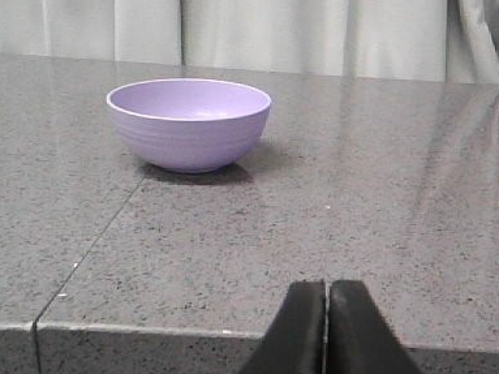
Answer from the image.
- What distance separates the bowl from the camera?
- 19.0 inches.
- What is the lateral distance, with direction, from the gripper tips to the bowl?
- Left 4.0 inches.
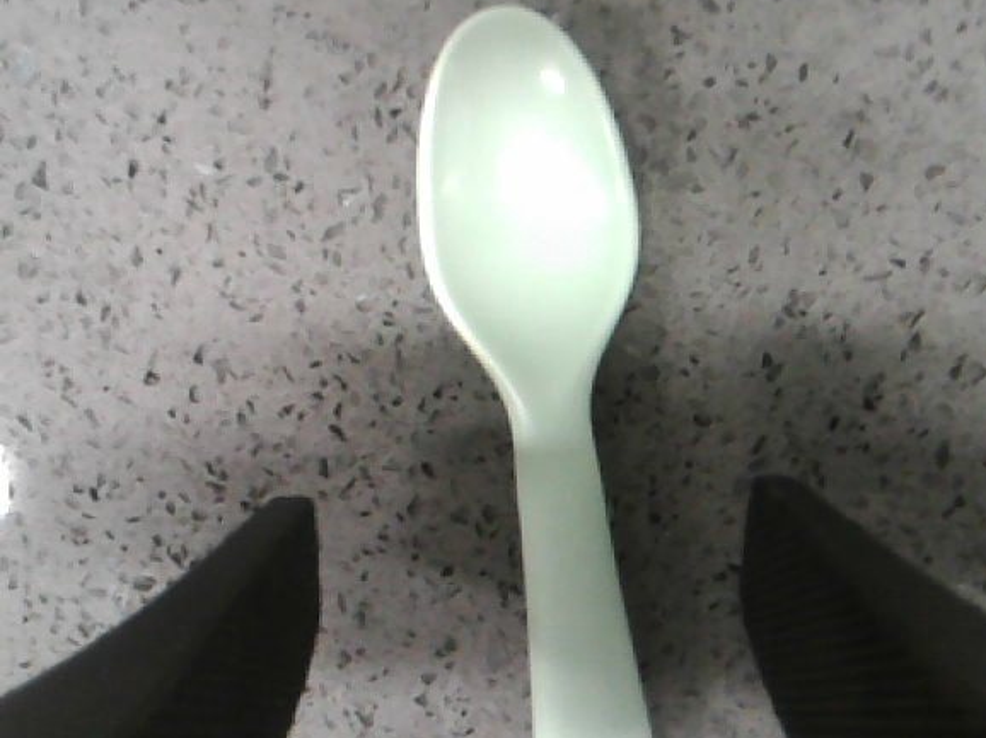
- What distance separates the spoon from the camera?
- 4.9 inches.
